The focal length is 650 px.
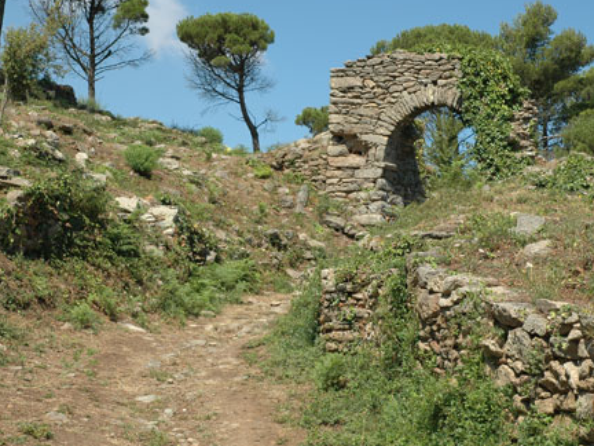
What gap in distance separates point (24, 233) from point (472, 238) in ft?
20.4

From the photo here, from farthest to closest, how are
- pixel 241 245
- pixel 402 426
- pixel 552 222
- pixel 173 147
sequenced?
pixel 173 147 > pixel 241 245 > pixel 552 222 > pixel 402 426

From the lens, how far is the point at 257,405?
6747 millimetres

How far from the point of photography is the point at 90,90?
26139 millimetres

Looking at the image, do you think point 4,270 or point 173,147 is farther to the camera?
point 173,147

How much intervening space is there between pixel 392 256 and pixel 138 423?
3470 millimetres

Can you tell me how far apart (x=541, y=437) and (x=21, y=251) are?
24.5 feet

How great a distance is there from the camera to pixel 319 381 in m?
6.84

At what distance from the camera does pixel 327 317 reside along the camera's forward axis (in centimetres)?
810

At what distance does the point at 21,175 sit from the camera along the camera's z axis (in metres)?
10.4

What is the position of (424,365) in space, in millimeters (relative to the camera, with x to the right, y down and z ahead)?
(1198, 1339, 6129)

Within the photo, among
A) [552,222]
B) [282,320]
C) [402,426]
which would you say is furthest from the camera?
[282,320]

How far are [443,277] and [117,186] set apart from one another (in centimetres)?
848

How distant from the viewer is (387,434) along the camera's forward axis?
17.7 feet

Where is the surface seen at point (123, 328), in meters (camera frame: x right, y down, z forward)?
(-2.42, 1.46, 9.05)

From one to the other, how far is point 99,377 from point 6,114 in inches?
354

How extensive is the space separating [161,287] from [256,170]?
7299mm

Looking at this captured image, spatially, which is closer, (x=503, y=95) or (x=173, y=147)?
(x=503, y=95)

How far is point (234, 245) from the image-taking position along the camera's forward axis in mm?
13090

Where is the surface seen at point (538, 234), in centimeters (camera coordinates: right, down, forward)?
(259, 13, 696)

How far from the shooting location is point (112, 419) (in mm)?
6135

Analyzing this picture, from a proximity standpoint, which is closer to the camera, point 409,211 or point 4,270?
point 4,270

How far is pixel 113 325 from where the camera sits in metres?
9.04
